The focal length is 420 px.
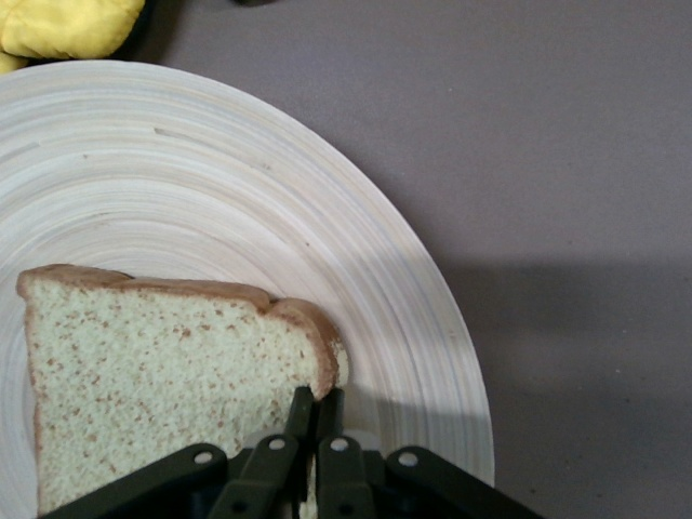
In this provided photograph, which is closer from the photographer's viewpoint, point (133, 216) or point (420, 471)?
point (420, 471)

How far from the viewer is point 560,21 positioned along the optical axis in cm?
16.5

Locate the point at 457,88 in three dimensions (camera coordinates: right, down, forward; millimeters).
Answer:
(45, -72, 173)

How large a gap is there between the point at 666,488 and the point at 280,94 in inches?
9.23

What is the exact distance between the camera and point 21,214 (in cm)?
18.1

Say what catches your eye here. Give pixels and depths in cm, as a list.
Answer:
- bread [151,367]: 16.1 cm
- plate [216,194]: 16.6 cm

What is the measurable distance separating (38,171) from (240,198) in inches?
3.52

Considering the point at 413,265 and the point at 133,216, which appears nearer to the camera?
the point at 413,265

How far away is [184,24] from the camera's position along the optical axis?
18.9cm

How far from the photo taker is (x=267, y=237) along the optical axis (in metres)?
0.165

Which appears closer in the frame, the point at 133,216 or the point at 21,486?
the point at 133,216

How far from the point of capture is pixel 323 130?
7.22 inches

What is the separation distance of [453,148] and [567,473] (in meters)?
0.148

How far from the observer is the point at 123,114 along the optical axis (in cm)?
15.9

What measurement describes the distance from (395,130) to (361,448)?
0.411 feet

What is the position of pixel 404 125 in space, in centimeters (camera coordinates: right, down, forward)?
(2.4, -5.8, 17.8)

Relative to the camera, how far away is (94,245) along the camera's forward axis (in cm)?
18.5

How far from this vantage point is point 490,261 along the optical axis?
177 millimetres
